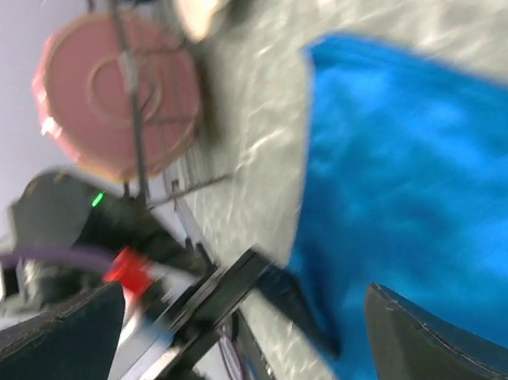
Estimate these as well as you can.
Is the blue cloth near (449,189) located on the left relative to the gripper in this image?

No.

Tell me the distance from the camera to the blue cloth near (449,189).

19.9 cm.

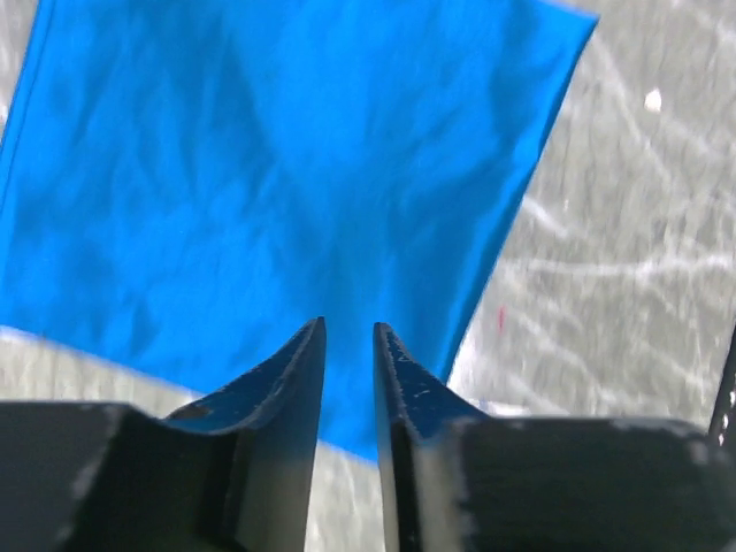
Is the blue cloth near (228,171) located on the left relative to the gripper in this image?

Yes.

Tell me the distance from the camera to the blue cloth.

22.0 cm.

